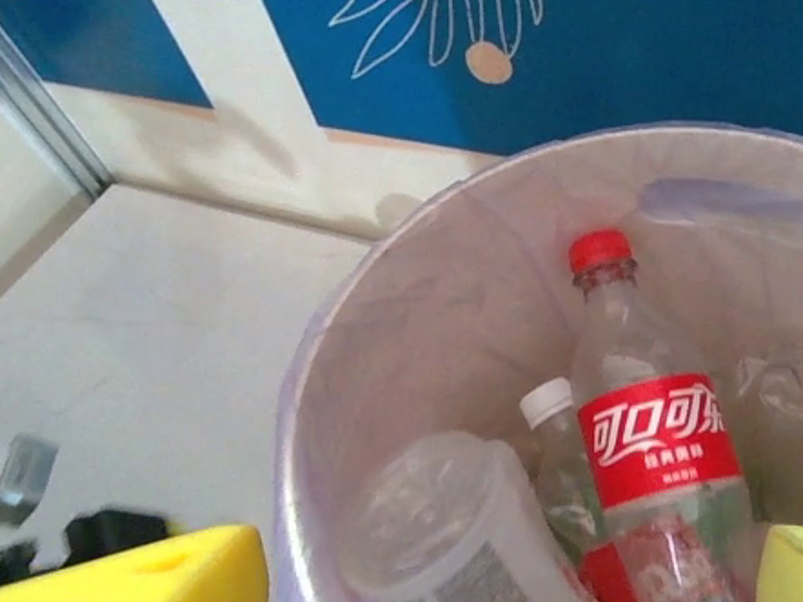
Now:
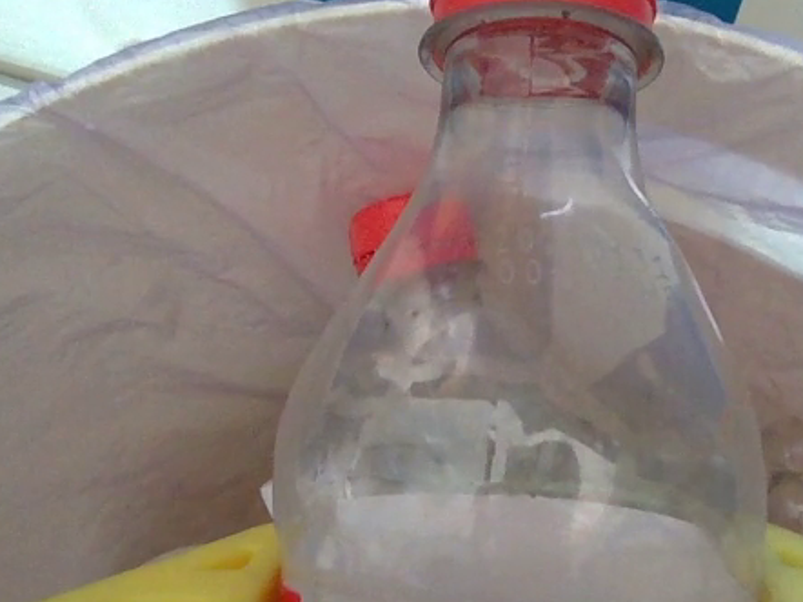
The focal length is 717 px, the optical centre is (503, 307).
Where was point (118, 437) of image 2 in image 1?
[448, 372]
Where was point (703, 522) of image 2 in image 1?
moved
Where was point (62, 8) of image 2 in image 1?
[343, 159]
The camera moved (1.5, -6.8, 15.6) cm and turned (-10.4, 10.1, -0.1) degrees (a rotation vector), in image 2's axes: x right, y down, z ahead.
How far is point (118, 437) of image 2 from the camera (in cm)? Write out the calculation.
Same point in image 1: (448, 372)
Lens distortion: small
Corrected for the turn = (448, 372) rotated by (10.4, -10.1, 0.1) degrees = (317, 241)
Disparity in x = 317 − 118 = 199 px
Pixels from centre = 317 − 503 = -186 px
Depth = (focal length × move right − pixels from centre × move ahead) ÷ disparity = (717 × 1.5 − (-186) × 15.6) ÷ 199 = (1075.5 − (-2901.6)) ÷ 199 = 3977.1 ÷ 199 = 20.0 cm
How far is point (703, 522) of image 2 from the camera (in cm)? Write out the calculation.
Same point in image 1: it moved, so can't triangulate
Depth ≈ 6.8 cm
